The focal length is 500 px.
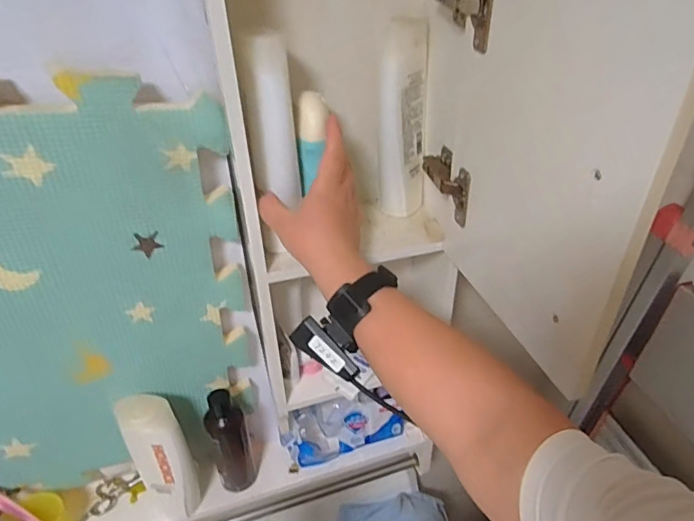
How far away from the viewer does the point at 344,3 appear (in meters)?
0.524

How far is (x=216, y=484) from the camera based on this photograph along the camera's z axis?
30.59 inches

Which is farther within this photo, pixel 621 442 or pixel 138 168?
pixel 621 442

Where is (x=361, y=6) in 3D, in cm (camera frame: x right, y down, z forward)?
(1.7, -26.3, 52.9)

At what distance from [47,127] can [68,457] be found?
471mm

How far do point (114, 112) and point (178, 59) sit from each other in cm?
7.8

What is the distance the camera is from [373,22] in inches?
21.27

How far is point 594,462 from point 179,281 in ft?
1.533

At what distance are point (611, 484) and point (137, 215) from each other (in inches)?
18.97

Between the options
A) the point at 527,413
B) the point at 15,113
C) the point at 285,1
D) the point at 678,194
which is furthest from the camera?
the point at 678,194

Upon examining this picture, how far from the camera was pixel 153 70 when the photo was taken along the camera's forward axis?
49.7 cm

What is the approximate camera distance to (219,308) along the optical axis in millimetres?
638

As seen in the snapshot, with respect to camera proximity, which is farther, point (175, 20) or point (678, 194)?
point (678, 194)

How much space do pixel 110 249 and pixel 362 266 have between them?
27.4 centimetres

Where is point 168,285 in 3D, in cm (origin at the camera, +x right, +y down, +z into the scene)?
(-19.9, 2.9, 58.9)

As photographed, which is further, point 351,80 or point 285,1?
point 351,80

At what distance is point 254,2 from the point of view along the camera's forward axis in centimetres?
49.1

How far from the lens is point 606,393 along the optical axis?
789 millimetres

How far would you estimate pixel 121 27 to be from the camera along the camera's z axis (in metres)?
0.474

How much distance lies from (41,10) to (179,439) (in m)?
0.484

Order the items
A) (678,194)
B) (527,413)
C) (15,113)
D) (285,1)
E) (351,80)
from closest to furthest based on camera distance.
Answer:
(527,413) < (15,113) < (285,1) < (351,80) < (678,194)

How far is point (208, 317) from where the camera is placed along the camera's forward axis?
2.083 ft

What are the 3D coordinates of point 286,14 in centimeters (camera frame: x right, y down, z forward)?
(-5.7, -24.2, 51.1)
